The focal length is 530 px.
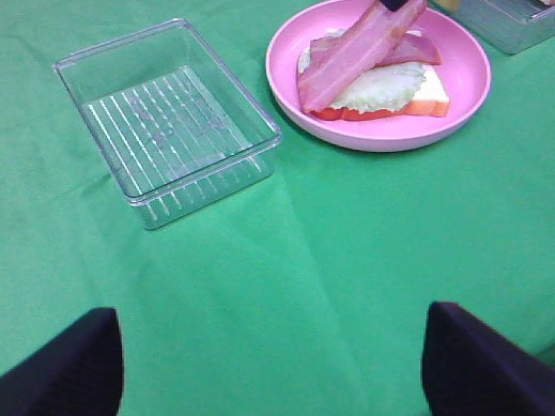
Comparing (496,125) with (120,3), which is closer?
(496,125)

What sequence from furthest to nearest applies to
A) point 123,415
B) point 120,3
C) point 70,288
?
1. point 120,3
2. point 70,288
3. point 123,415

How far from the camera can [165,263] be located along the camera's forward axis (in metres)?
0.408

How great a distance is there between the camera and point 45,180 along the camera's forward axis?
0.458 metres

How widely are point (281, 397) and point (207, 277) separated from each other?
4.11 inches

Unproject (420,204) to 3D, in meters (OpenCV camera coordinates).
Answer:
(0.119, -0.003, 0.439)

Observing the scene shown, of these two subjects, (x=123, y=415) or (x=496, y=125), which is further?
(x=496, y=125)

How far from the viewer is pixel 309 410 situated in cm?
34.2

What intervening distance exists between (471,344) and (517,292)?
32.9cm

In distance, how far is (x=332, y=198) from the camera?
0.444 m

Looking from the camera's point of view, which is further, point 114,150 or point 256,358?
point 114,150

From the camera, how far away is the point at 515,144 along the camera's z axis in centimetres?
47.9

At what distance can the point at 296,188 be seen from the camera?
1.479 ft

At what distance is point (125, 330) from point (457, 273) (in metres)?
0.247

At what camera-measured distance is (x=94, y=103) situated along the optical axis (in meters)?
0.516

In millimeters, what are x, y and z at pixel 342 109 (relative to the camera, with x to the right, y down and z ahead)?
(59, -89, 479)

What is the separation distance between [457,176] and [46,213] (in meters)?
0.348

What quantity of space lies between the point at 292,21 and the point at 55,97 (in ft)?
0.820

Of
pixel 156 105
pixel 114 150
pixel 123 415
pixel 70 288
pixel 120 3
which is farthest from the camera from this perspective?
pixel 120 3

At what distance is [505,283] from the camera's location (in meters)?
0.396

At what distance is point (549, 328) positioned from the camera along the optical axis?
37.9 centimetres

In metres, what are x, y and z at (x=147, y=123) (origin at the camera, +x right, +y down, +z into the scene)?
(-0.124, -0.080, 0.498)

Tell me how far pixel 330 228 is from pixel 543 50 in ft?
1.067
